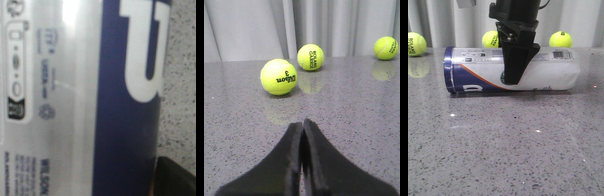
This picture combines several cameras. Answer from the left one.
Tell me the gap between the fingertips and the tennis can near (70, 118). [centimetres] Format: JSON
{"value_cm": 5.3}

